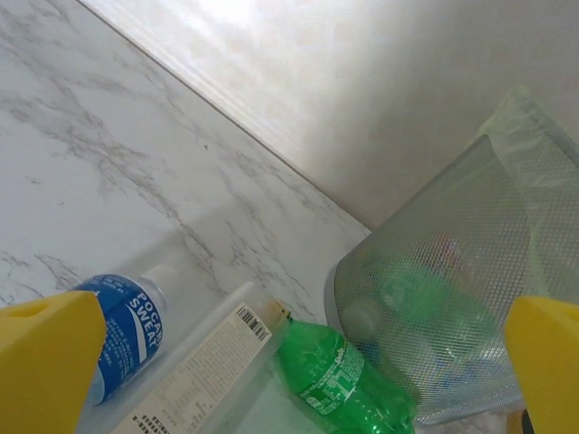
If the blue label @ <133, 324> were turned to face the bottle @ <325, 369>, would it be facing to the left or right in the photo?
right
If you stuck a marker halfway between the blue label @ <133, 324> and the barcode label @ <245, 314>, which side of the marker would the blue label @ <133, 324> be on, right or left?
left
